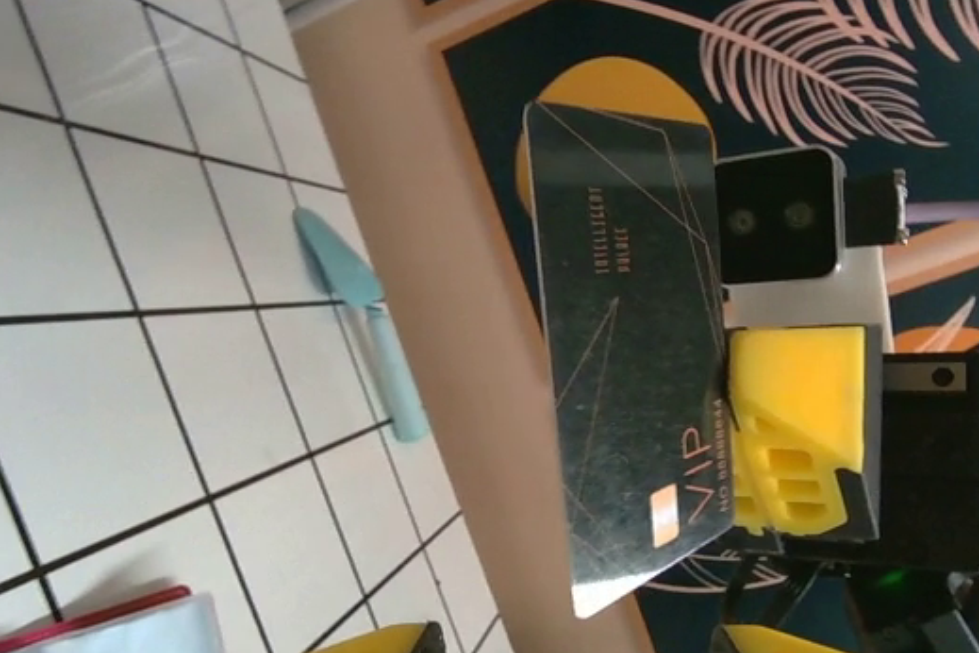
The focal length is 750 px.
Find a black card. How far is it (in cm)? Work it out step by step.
Location: (621, 184)
Opposite edges: (616, 114), (657, 573)
Span in pixels = √((657 − 616)² + (573 − 114)²) = 461 px
True span ≈ 8.5 cm
Depth = focal length × true span ÷ span in pixels = 750 × 8.5 ÷ 461 = 13.8 cm
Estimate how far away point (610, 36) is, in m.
0.667
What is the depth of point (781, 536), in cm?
20.7
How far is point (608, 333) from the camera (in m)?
0.130
